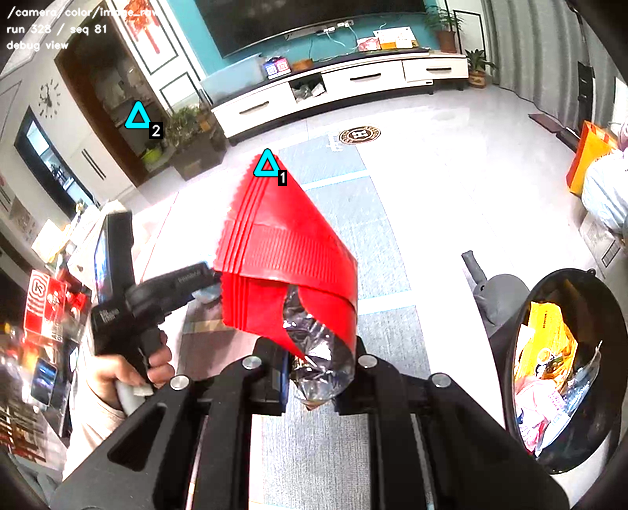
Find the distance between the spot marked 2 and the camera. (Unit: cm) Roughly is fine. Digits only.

222

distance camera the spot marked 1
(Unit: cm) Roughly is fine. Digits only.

7

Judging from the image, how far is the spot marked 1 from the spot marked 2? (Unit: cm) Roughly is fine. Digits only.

367

